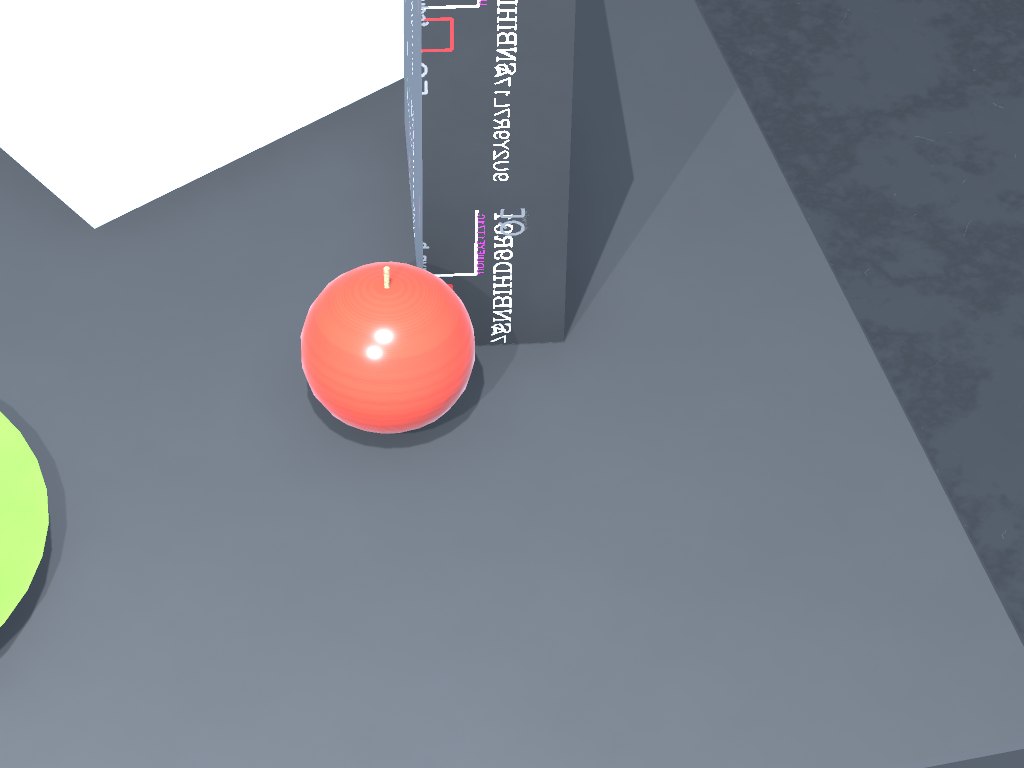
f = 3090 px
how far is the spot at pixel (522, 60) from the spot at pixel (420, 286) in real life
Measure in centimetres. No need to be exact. About 11 cm.
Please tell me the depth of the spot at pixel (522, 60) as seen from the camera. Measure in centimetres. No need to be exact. About 127 cm.
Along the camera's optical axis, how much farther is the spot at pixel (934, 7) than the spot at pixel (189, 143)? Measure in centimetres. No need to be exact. About 158 cm.
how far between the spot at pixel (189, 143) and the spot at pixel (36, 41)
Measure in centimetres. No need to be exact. About 9 cm.
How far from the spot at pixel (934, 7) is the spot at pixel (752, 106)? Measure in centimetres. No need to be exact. About 25 cm.
